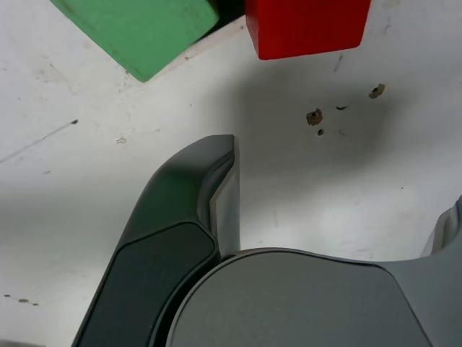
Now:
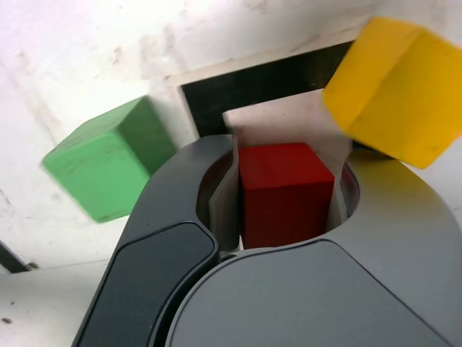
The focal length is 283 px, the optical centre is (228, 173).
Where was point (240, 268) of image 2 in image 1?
moved
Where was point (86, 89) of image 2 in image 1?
out of view
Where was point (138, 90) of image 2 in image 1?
out of view
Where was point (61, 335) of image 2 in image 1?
[31, 265]
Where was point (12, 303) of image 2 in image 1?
out of view
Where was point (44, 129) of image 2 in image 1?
out of view
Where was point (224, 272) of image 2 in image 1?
moved
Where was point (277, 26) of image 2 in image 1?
out of view
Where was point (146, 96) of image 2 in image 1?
out of view
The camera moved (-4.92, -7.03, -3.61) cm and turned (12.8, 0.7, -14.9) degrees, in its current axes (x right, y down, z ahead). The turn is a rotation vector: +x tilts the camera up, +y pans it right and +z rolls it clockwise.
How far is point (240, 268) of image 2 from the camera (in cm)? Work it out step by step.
Match in image 1: it moved, so can't triangulate
Depth: about 6.2 cm
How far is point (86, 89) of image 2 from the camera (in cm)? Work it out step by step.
Match in image 1: out of view, so can't triangulate
Depth: about 13.9 cm
